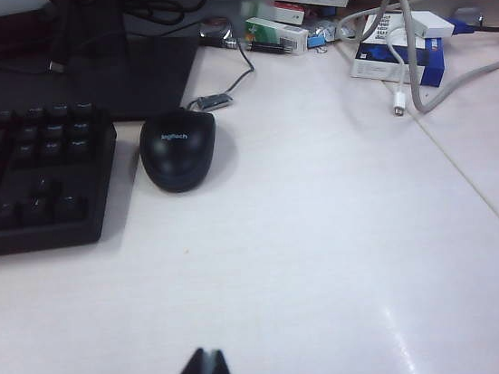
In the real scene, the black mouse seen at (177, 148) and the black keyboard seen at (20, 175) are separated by 11 cm, point to point.
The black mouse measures 6 cm across.
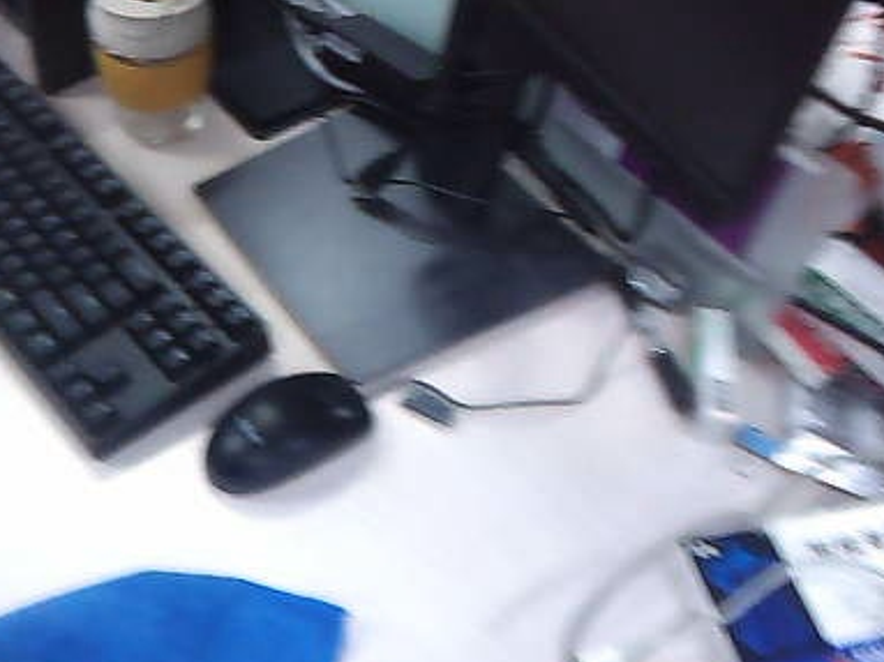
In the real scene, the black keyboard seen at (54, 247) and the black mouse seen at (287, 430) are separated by 21 cm, point to point.
